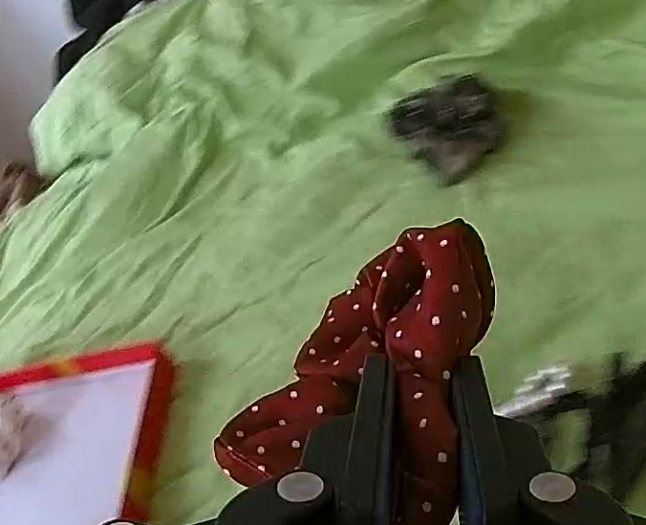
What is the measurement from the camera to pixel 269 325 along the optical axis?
0.458m

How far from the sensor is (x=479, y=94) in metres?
0.444

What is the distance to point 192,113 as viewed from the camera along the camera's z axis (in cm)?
65.5

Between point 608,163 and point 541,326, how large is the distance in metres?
0.146

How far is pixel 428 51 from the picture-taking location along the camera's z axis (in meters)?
0.522

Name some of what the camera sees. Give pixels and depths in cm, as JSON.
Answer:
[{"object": "dark scrunchie", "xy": [449, 124], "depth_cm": 44.9}, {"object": "red dotted scrunchie", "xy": [416, 316], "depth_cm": 12.2}]

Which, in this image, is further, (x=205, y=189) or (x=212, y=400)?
(x=205, y=189)

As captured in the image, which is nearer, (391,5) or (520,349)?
(520,349)

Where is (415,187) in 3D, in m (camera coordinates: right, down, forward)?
(0.076, -0.062, 0.482)

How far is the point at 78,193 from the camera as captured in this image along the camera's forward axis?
73.3cm

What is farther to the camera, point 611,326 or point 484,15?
point 484,15

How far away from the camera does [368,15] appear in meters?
0.528

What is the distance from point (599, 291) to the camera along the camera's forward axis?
13.07 inches

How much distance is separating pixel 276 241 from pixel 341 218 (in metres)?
0.063

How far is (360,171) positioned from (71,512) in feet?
1.275

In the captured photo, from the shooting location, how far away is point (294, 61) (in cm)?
58.4

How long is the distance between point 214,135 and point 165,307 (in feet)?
0.710

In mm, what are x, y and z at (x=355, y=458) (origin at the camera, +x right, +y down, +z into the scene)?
(5, 31, 89)
